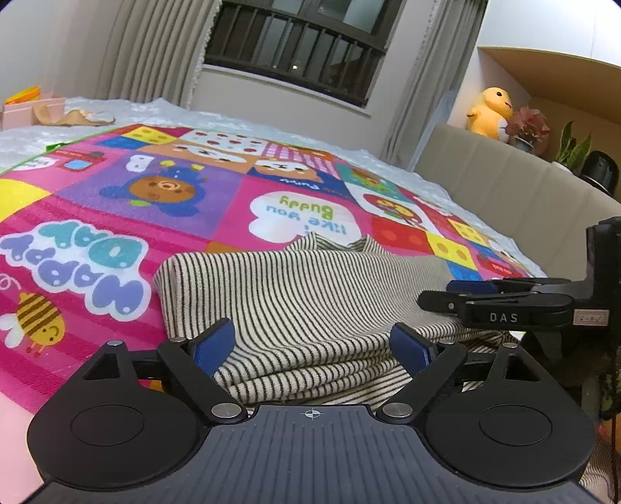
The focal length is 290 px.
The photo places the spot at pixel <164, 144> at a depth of 46.6 cm.
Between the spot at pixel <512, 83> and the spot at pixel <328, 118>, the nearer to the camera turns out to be the spot at pixel <512, 83>.
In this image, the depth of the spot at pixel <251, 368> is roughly 12.5 cm.
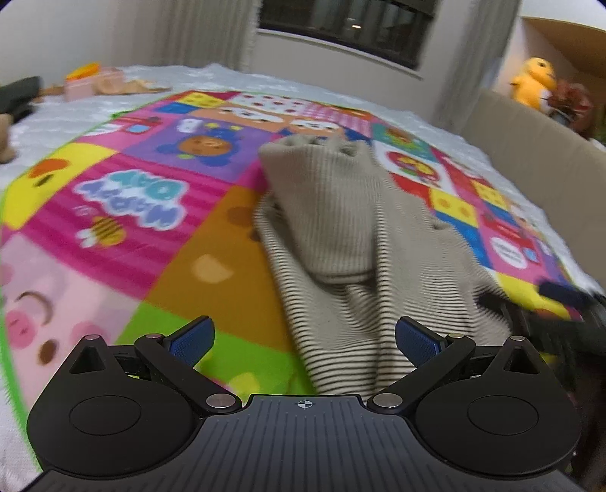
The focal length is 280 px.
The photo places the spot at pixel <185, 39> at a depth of 149.0 cm.
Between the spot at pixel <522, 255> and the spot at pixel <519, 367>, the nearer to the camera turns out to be the spot at pixel <519, 367>.
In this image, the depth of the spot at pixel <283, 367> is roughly 18.1 cm.
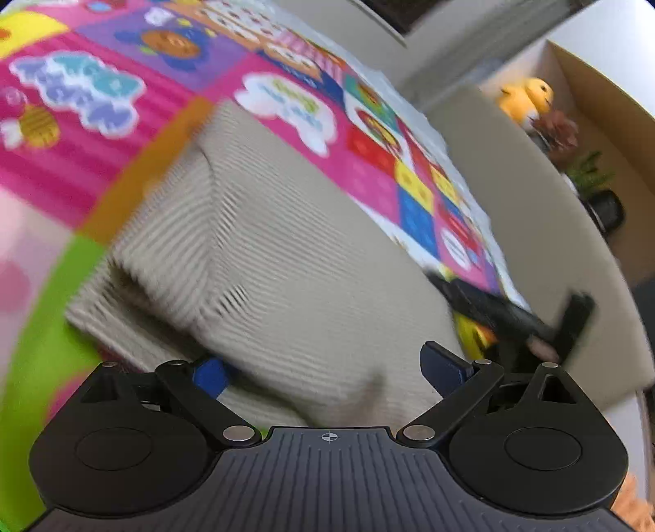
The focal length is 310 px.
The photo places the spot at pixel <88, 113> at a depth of 15.2 cm.
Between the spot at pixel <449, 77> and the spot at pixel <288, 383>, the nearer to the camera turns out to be the spot at pixel <288, 383>.
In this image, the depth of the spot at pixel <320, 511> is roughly 3.9 cm.
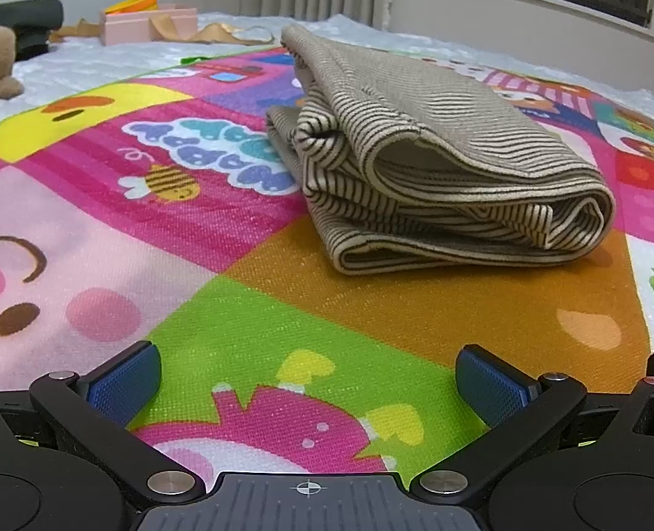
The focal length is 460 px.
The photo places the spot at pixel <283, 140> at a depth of 29.8 cm.
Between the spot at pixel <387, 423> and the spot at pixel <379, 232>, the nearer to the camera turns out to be the spot at pixel <387, 423>.
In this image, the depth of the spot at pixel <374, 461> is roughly 12.8 cm.
